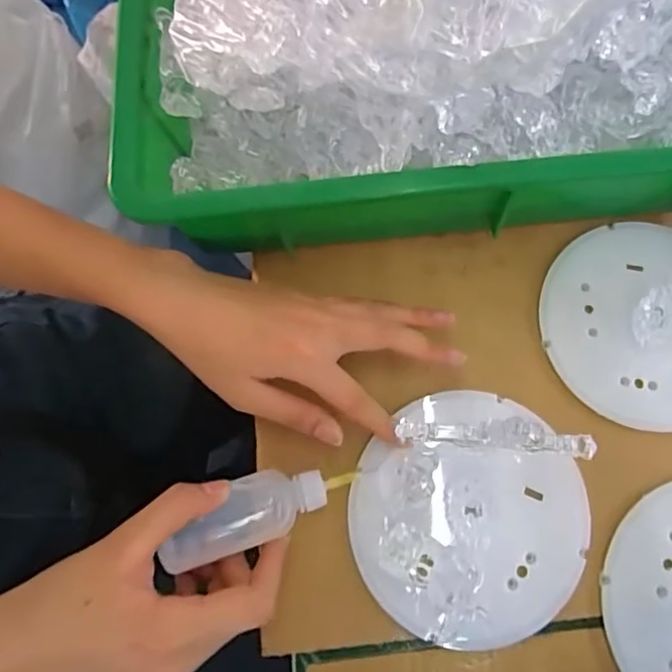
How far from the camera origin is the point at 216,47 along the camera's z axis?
0.277 m

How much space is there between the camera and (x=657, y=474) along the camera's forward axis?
31.5 cm

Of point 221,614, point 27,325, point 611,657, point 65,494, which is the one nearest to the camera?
point 221,614

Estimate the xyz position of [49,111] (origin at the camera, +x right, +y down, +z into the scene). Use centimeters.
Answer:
(-35.3, -28.5, 72.5)

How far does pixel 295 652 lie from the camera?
0.315m

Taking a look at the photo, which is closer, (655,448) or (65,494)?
(655,448)

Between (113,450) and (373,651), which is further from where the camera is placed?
(113,450)

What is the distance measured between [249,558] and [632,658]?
0.679 ft

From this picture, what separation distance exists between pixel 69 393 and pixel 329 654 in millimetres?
286

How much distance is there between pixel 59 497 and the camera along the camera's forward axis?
1.475 ft

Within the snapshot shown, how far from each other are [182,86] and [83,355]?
0.267 metres

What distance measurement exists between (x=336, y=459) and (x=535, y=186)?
191 millimetres

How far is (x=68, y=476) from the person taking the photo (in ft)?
1.490

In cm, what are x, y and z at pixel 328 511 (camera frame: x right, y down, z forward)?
(-0.1, 9.5, 32.6)

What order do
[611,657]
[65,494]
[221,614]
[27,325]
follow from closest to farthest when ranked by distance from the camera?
[221,614], [611,657], [65,494], [27,325]

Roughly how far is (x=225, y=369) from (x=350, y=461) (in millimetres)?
92

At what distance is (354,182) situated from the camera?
28.3 centimetres

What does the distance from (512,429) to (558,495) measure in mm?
98

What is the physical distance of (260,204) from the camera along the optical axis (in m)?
0.288

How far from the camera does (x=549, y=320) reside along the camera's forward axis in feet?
1.124

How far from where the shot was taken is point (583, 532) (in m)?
0.311

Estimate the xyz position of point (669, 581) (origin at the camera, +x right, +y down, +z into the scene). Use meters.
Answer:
(0.181, 0.131, 0.301)

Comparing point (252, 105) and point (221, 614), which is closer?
point (221, 614)
